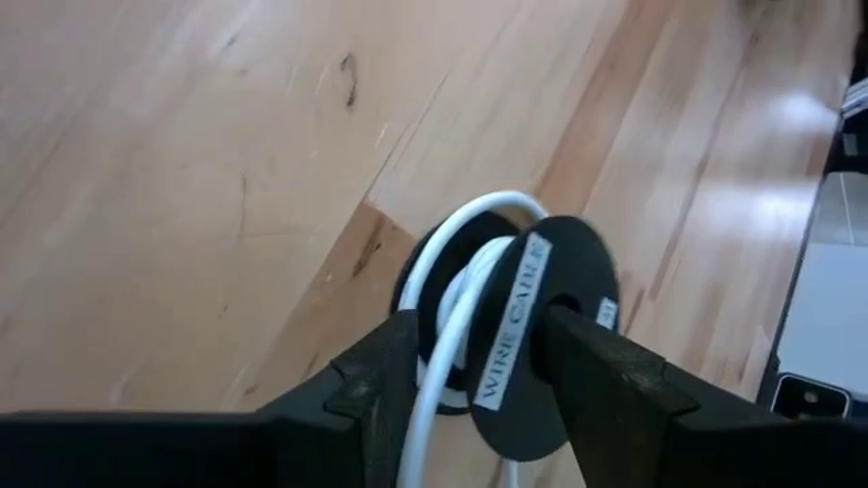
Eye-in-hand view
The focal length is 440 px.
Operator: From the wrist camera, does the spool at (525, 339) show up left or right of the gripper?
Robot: right
